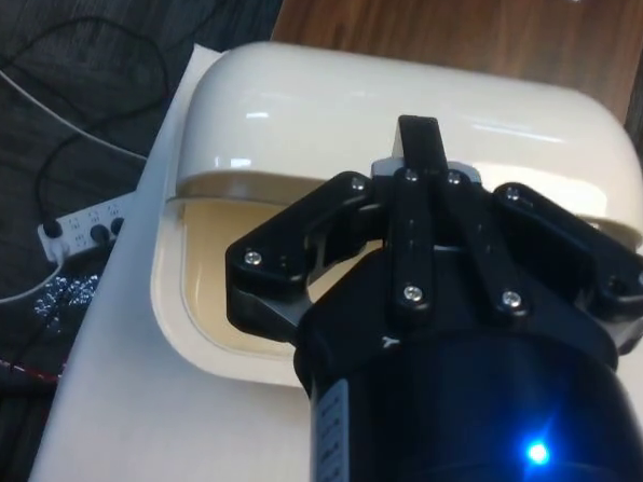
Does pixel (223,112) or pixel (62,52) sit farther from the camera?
pixel (62,52)
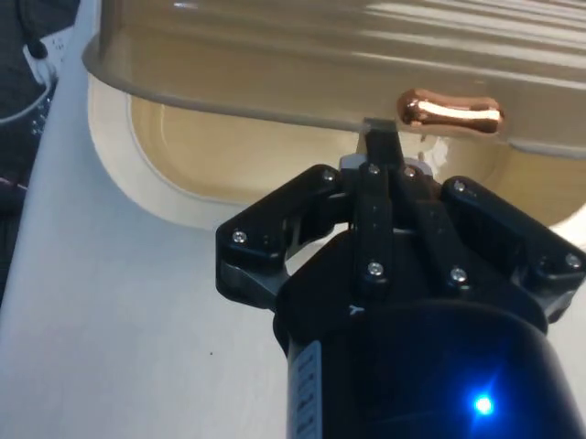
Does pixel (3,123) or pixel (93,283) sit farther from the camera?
pixel (3,123)
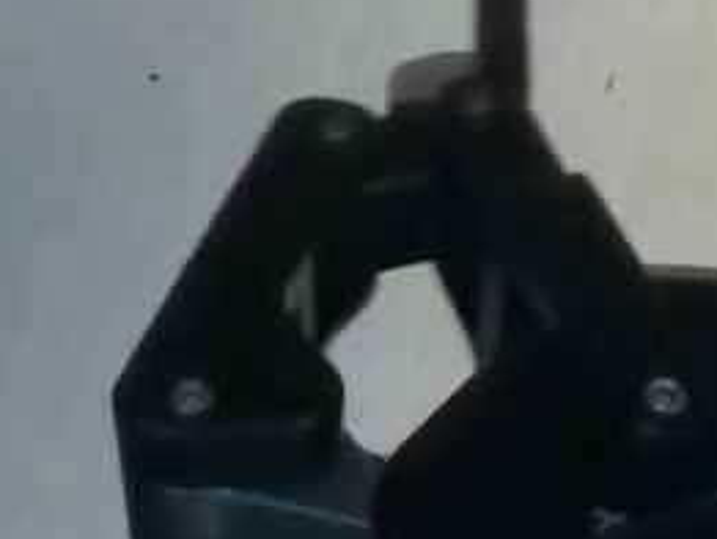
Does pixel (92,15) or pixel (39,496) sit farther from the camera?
pixel (39,496)
